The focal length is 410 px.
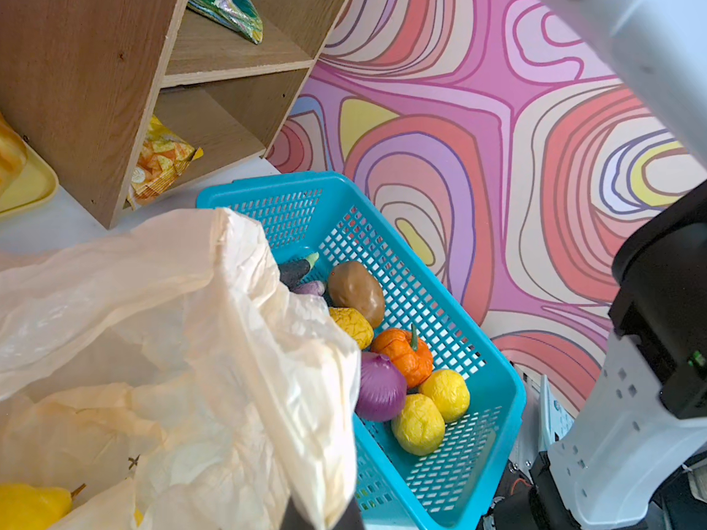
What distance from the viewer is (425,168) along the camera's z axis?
0.663m

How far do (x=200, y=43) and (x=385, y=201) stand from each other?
1.256ft

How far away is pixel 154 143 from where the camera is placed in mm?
466

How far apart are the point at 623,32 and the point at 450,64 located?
54.7 cm

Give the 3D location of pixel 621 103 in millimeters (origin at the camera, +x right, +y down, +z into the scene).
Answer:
(334, -192, 547)

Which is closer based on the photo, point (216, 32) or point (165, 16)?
point (165, 16)

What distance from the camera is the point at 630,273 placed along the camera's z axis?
24.3 centimetres

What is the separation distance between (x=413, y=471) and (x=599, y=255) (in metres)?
0.408

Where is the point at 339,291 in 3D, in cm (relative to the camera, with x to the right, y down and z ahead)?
(-2.0, 3.1, 52.3)

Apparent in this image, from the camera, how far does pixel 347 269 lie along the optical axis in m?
0.532

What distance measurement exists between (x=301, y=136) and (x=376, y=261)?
0.289m

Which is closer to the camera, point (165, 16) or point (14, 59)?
point (165, 16)

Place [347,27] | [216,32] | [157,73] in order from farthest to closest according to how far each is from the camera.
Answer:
[347,27]
[216,32]
[157,73]

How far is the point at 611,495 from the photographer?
1.062ft

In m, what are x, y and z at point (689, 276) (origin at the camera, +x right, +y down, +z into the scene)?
(0.165, 0.005, 0.219)

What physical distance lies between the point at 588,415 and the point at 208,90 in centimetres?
65.8

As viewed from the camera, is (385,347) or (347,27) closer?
(385,347)

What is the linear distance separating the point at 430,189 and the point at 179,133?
389mm

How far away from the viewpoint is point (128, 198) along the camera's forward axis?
0.422 metres

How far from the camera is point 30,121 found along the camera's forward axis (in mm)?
391

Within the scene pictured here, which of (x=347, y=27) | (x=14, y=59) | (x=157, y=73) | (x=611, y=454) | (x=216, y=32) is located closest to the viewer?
(x=611, y=454)

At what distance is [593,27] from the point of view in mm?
97

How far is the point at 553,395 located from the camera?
0.738 m
